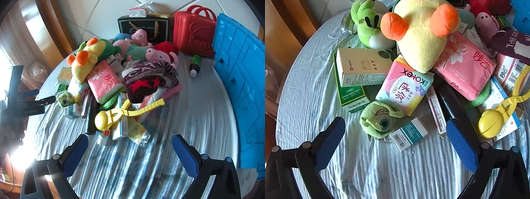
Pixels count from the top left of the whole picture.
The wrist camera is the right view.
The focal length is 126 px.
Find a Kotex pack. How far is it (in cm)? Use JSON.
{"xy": [405, 87], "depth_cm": 20.7}
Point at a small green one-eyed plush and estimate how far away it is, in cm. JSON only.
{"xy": [379, 120], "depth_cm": 20.1}
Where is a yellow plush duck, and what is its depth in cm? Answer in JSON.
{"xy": [420, 30], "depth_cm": 15.6}
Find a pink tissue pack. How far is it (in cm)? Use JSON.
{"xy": [464, 65], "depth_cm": 19.1}
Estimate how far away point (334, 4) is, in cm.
52.4
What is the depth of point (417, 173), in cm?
19.0
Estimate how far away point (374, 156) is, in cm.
21.5
